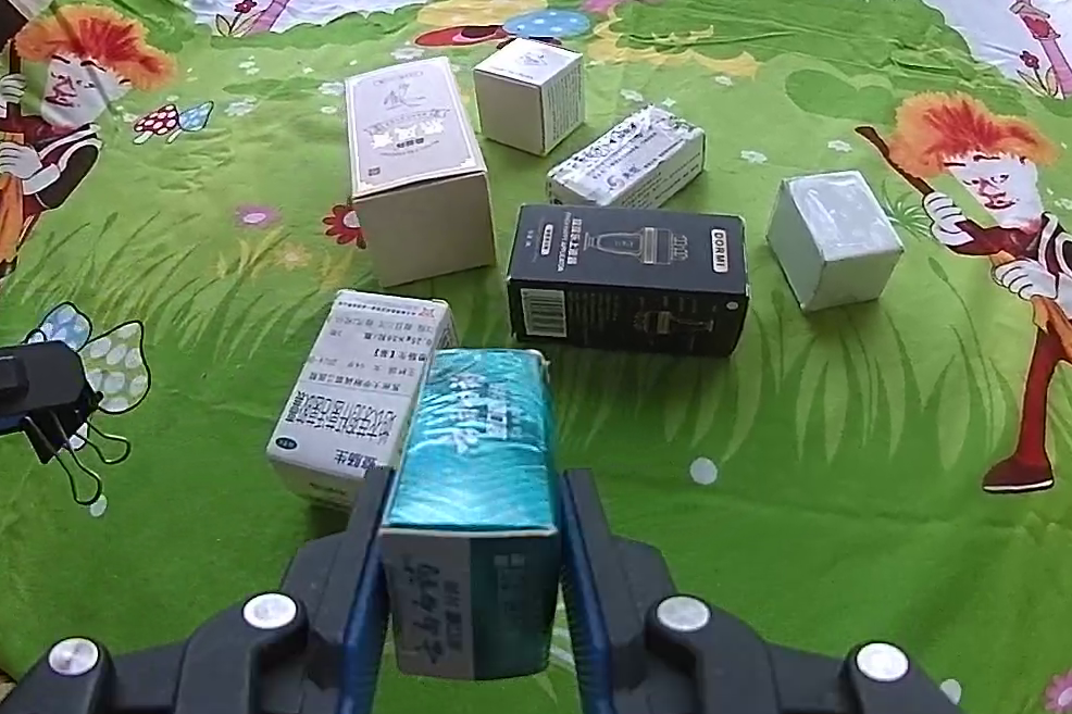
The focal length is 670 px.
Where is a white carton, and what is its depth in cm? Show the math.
Pixel: (418, 176)
Endpoints: (351, 185), (481, 156)
Size in pixels = √((481 - 351)² + (185 - 156)²) = 133 px
True size ≈ 5.0 cm
Distance = focal length × true size / size in pixels = 670 × 5.0 / 133 = 25.2 cm
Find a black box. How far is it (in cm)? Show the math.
Pixel: (618, 279)
Endpoints: (509, 270), (747, 287)
Size in pixels = √((747 - 509)² + (287 - 270)²) = 239 px
True size ≈ 8.1 cm
Distance = focal length × true size / size in pixels = 670 × 8.1 / 239 = 22.7 cm
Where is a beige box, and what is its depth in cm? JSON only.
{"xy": [533, 84], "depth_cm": 29.3}
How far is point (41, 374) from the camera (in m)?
0.152
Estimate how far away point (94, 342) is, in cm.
28.3
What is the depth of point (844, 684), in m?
0.062
